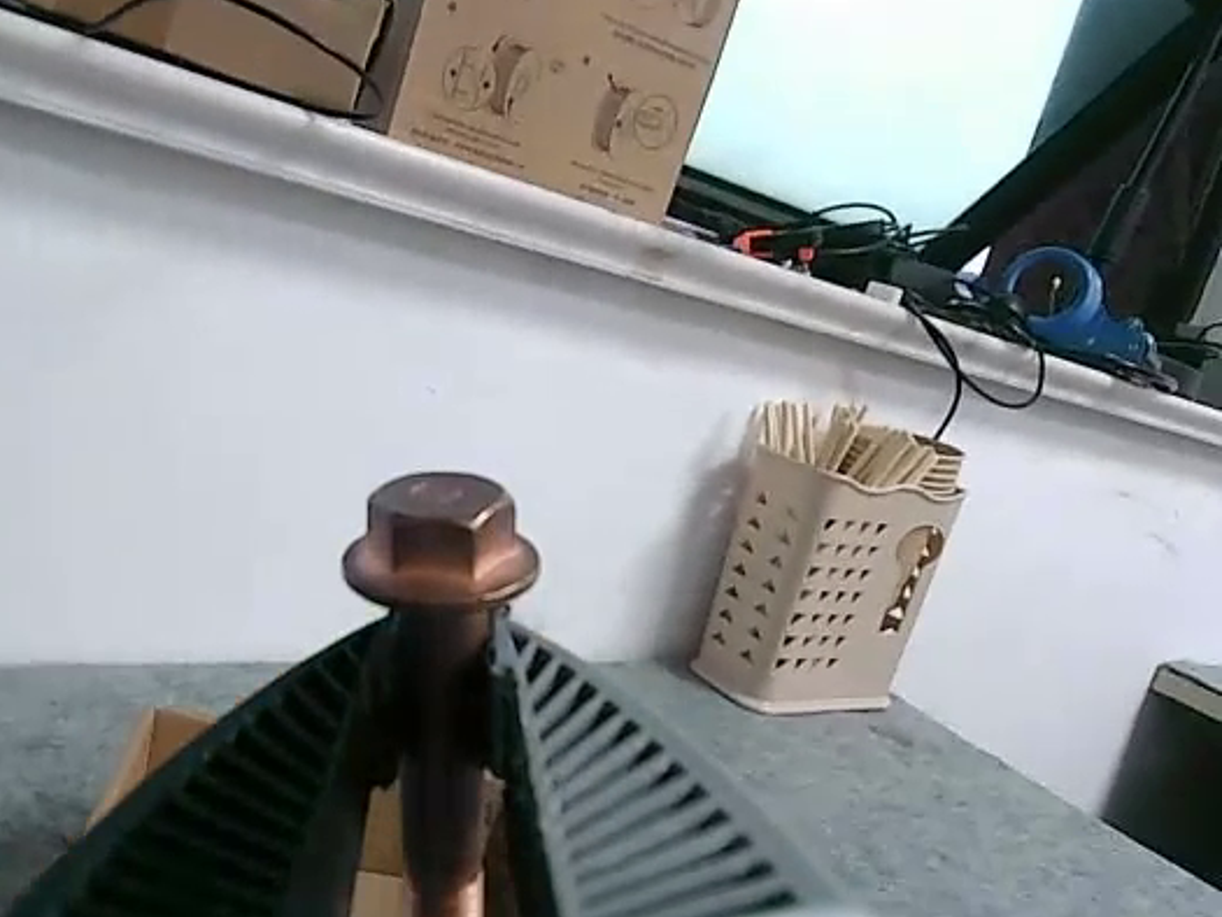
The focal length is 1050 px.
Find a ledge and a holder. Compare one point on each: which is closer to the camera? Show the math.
Ledge: pixel (201, 131), depth ~ 43.0 cm
Holder: pixel (827, 587), depth ~ 68.0 cm
Compare the depths: 43.0 < 68.0
Closer: ledge
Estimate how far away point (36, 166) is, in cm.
42.8
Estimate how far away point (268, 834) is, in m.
0.090
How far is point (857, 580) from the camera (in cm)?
69.6
